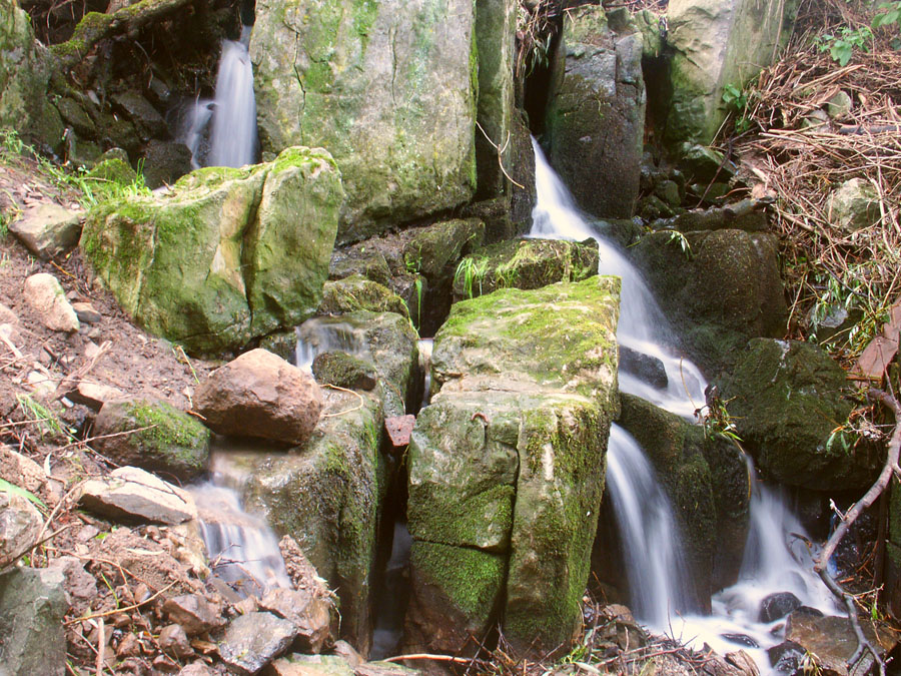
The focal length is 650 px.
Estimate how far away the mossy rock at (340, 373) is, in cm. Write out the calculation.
Edge pixels: (312, 365), (377, 376)
True span: about 33.9 cm
Span in pixels = sqrt((377 - 312)^2 + (376 - 365)^2) = 66 px
Depth = focal length * true span / span in pixels = 650 * 33.9 / 66 = 333.9 cm
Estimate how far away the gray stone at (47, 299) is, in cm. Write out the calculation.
Edge pixels: (36, 273), (68, 332)
True span: about 29.7 cm
Span in pixels = sqrt((68 - 36)^2 + (332 - 273)^2) = 67 px
Depth = focal length * true span / span in pixels = 650 * 29.7 / 67 = 288.1 cm
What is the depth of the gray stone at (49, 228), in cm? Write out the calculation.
Edge pixels: (8, 228), (81, 228)
True span: about 37.0 cm
Span in pixels = 81 - 8 = 73 px
Depth = focal length * true span / span in pixels = 650 * 37.0 / 73 = 329.5 cm
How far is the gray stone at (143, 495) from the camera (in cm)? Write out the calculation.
Edge pixels: (75, 492), (194, 501)
True span: about 38.2 cm
Span in pixels = sqrt((194 - 75)^2 + (501 - 492)^2) = 119 px
Depth = focal length * true span / span in pixels = 650 * 38.2 / 119 = 208.7 cm
